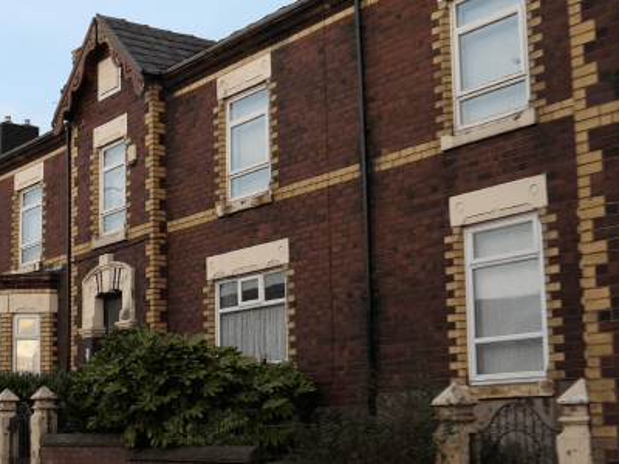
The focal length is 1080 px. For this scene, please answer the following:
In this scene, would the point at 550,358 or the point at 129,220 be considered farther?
the point at 129,220

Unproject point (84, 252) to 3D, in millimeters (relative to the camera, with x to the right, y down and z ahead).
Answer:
(-4313, 400, 20453)

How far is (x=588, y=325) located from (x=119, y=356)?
647 cm

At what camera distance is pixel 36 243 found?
22.6 metres

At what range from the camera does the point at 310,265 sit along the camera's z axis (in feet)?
49.9

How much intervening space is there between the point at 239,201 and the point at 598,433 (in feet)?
23.9

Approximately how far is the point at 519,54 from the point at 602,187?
2.15m

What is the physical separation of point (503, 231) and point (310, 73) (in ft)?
14.6

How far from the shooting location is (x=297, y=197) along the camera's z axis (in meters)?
15.5

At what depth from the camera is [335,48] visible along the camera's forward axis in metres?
15.2

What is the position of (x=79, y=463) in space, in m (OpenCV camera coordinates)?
(-3.39, 3.41, 15.73)

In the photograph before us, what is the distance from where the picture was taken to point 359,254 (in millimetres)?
14372

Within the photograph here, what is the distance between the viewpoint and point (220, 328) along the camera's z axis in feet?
55.8

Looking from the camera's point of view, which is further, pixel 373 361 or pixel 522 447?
pixel 373 361

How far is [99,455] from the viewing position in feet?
50.3

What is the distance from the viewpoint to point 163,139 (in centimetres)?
1858

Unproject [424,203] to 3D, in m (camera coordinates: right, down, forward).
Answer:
(1.43, -0.35, 13.40)

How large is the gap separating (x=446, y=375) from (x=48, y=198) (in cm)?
1185

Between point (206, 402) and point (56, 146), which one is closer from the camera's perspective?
point (206, 402)

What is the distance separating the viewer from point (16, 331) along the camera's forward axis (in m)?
22.1

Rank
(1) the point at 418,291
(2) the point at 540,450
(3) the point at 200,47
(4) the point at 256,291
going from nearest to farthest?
(2) the point at 540,450, (1) the point at 418,291, (4) the point at 256,291, (3) the point at 200,47

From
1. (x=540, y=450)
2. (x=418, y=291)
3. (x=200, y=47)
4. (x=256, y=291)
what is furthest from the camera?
(x=200, y=47)

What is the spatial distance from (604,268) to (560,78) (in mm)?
2212
